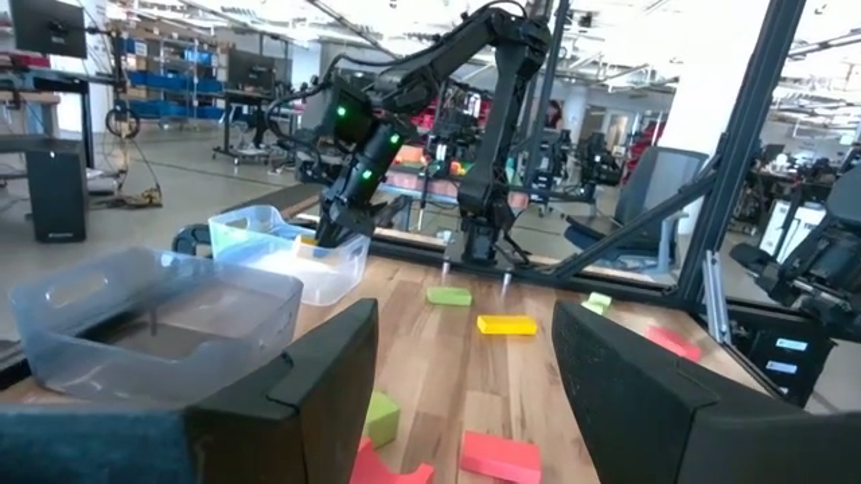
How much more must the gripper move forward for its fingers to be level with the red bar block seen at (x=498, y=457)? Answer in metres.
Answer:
0.162 metres
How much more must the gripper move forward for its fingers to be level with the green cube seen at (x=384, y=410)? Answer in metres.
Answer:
0.184 metres
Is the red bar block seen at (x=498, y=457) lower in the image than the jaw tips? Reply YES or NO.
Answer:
YES
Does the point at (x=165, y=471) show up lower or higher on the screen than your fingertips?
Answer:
lower
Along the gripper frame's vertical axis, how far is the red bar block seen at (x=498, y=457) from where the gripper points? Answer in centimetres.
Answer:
21.1 centimetres down
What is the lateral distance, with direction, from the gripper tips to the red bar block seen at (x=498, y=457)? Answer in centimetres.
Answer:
3.9 centimetres right
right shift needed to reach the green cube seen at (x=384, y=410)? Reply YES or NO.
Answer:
NO
